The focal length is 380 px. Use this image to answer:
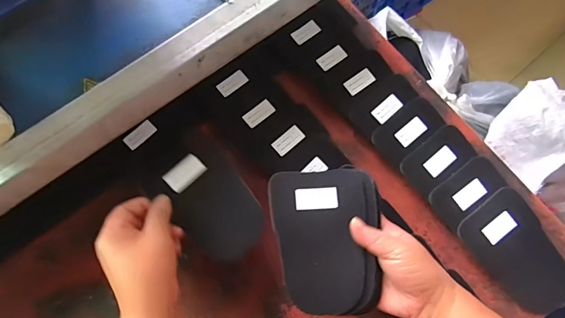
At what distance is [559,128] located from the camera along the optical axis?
905mm

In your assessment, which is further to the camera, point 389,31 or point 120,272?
point 389,31

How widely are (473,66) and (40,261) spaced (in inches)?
79.17

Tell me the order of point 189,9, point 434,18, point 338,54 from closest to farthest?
1. point 189,9
2. point 338,54
3. point 434,18

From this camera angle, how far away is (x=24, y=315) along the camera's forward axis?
0.42 meters

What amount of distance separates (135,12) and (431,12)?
190.8 cm

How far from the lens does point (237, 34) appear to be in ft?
1.33

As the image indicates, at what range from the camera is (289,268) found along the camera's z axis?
14.66 inches

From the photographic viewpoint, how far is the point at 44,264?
451 millimetres

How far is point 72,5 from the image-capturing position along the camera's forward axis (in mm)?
405

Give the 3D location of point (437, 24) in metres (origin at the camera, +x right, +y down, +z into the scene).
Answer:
(0.794, -0.690, 1.951)

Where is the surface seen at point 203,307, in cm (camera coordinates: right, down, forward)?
(-9.1, 17.0, 43.6)

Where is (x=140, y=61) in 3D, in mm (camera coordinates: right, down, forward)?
(-141, -98, 381)

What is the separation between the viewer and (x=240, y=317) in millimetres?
435

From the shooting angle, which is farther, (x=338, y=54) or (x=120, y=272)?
(x=338, y=54)

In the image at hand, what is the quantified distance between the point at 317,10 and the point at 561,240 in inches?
16.79

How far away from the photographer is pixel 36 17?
40.1cm

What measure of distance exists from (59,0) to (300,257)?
1.220 feet

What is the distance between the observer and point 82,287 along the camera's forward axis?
1.443 feet

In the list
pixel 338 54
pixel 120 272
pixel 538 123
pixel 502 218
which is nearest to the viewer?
pixel 120 272

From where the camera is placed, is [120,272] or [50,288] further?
[50,288]

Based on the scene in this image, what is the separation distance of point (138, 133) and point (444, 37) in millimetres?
1031

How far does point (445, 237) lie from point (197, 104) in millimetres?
348
